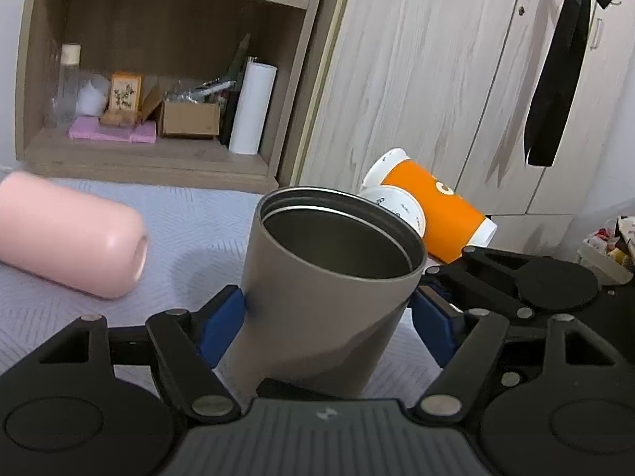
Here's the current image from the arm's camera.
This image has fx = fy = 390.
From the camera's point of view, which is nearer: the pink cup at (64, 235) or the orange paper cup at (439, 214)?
the pink cup
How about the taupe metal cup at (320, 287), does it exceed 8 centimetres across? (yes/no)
no
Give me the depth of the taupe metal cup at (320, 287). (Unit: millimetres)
~127 millimetres
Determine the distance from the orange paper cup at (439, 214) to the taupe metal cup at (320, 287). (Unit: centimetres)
~26.6 centimetres
